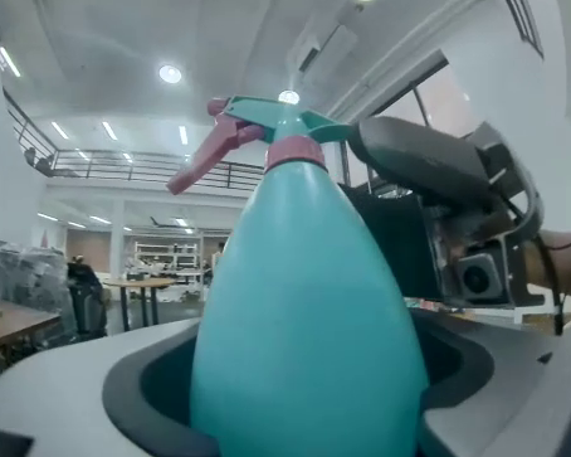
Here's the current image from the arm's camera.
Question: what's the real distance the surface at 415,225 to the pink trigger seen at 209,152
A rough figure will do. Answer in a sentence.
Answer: The distance is about 14 centimetres.

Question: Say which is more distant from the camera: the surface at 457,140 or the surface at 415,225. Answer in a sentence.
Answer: The surface at 415,225 sits farther back.

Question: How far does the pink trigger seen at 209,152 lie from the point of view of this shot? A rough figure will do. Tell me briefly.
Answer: Somewhere near 13 centimetres.

